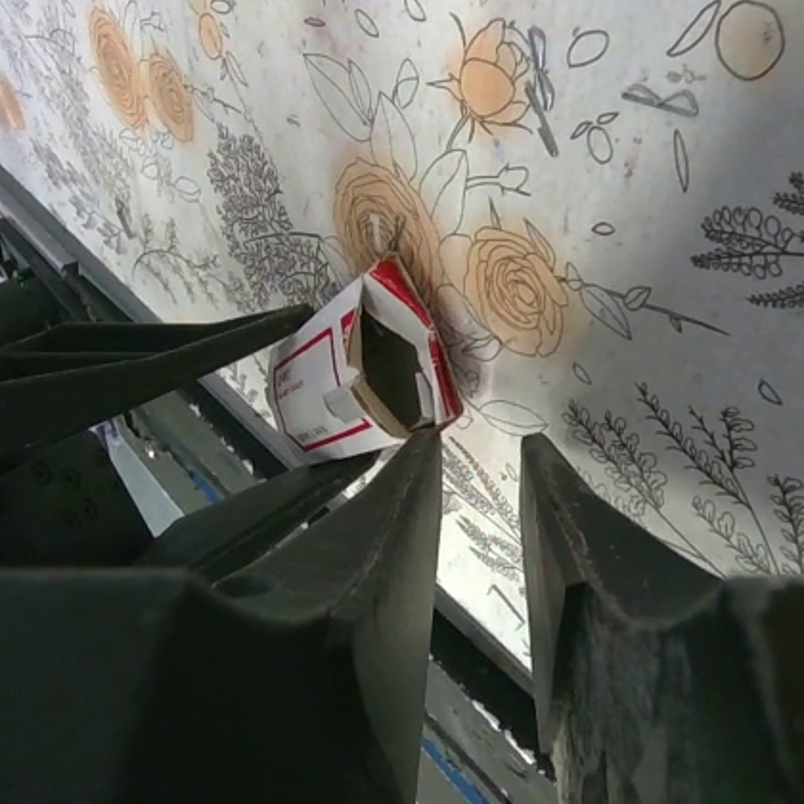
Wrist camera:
(1) Relative to the gripper, how far over to the left or right is the box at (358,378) in centimetres? Number only. Positive means right.
Solution: -2.7
(2) How far ahead of your fingertips is the box, counting only the way the gripper faces in centimetres? Number only.
Solution: 2.0
